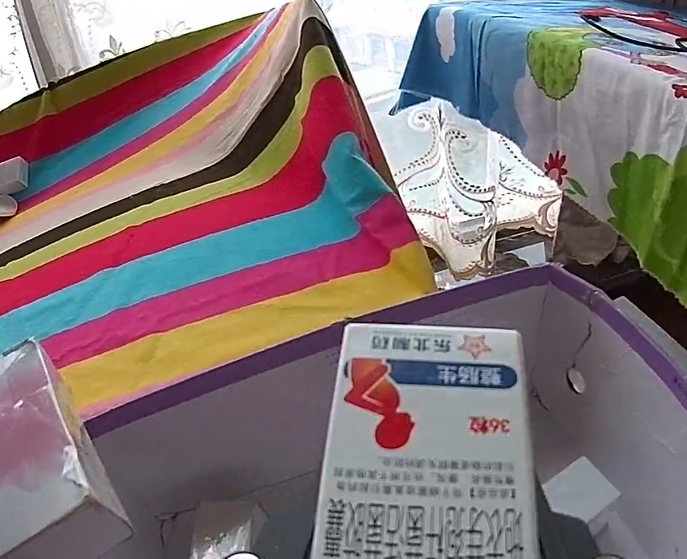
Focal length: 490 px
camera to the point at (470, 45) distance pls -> ~515 millimetres
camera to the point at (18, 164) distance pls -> ~626 millimetres
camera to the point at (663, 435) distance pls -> ~202 millimetres
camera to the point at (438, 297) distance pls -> ~262 millimetres
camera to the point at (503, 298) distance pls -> ~272 millimetres
